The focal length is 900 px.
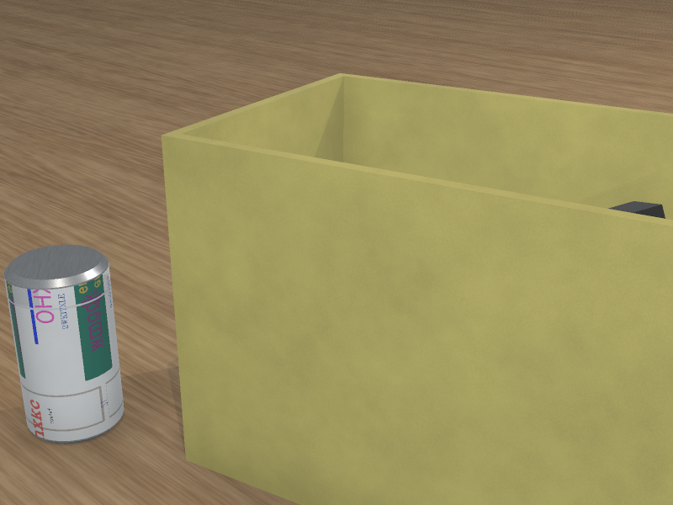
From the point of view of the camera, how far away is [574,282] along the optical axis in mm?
407

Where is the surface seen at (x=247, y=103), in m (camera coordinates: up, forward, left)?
(0.252, 1.514, 0.150)

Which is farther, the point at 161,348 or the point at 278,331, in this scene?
the point at 161,348

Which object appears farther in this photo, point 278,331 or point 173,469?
point 173,469

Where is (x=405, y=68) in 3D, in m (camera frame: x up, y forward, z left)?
(0.366, 1.786, -0.136)

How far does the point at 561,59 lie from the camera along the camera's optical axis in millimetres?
1878

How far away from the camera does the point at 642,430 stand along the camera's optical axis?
1.362 feet

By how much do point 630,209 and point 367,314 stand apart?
0.169 metres

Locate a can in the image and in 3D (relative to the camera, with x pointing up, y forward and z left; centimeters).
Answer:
(66, 342), at (-5.7, 57.5, 17.3)

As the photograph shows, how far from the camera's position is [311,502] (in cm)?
54.4

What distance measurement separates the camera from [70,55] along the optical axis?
6.240 ft

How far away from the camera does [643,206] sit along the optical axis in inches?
20.30

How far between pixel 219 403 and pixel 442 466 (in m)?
0.151

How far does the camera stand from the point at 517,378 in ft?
1.443

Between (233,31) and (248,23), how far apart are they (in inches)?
4.89

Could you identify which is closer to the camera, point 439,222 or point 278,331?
point 439,222

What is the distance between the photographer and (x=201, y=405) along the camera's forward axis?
56.5cm

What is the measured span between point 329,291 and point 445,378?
0.077 meters
